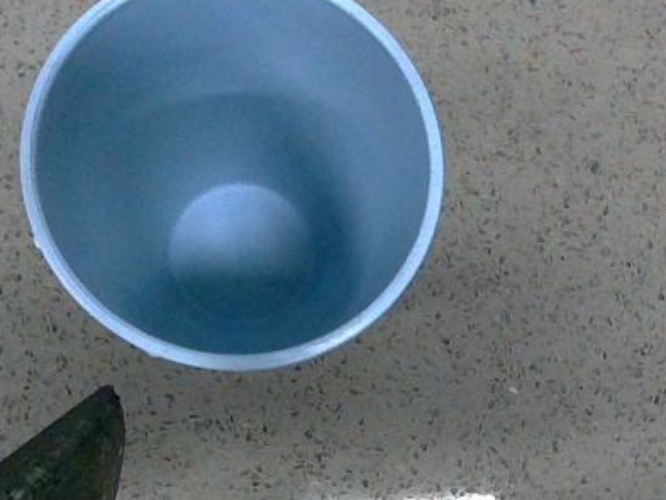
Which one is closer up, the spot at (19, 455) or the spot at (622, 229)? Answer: the spot at (19, 455)
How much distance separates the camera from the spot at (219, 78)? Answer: 0.166 meters
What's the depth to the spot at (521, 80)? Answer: 0.252 meters
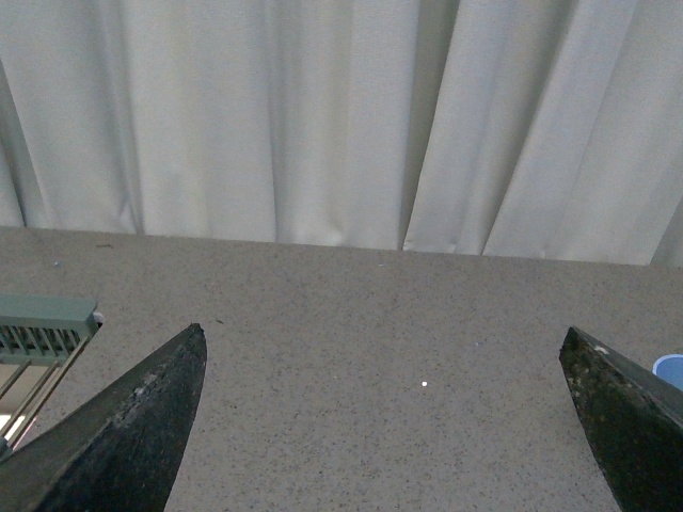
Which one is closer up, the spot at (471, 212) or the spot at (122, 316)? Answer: the spot at (122, 316)
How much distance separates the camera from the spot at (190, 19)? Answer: 0.494 meters
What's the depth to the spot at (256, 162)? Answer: 0.586 meters
